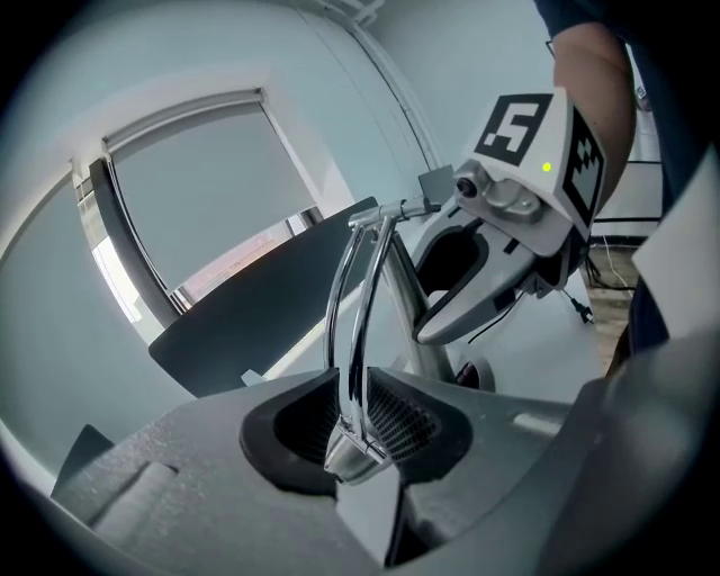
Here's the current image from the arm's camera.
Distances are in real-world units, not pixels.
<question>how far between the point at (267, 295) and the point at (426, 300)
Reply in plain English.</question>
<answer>Around 0.373 metres.</answer>
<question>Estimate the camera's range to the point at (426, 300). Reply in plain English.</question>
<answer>Approximately 0.132 metres.</answer>
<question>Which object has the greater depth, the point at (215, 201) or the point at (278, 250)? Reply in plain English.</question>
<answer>The point at (215, 201) is more distant.</answer>
